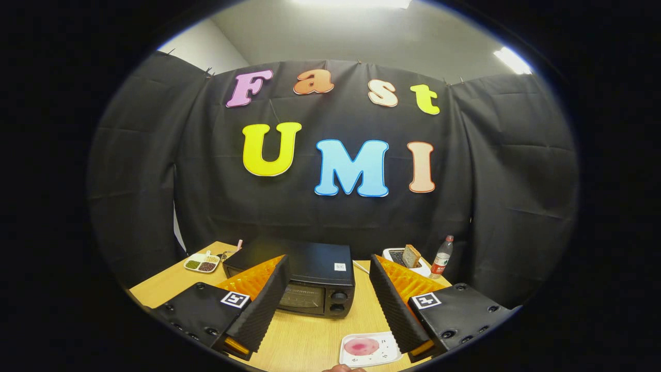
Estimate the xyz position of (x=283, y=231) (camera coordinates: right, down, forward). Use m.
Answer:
(-0.258, 0.224, 0.798)

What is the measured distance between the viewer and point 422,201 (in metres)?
0.82

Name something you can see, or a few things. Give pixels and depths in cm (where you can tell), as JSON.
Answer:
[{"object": "white tray", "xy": [384, 356]}, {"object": "white toaster", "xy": [400, 256], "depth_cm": 49.5}, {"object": "bottle", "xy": [440, 258], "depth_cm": 50.8}, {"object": "wooden tabletop", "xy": [310, 336]}, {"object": "black toaster oven", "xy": [310, 281], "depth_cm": 30.8}]

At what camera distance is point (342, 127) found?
0.80 meters

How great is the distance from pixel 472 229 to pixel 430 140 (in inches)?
25.33

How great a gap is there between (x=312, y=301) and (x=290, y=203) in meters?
0.56

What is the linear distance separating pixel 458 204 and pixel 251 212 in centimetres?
113.1

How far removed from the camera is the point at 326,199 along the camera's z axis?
80.8 centimetres

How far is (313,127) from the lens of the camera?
0.80m

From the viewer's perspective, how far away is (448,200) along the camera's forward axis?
793mm

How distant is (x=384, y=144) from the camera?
802 millimetres

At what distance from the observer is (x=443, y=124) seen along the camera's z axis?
0.80 m

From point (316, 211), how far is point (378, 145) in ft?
1.60

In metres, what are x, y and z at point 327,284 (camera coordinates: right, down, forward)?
(-0.015, 0.220, 0.305)

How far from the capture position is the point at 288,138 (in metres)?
0.79
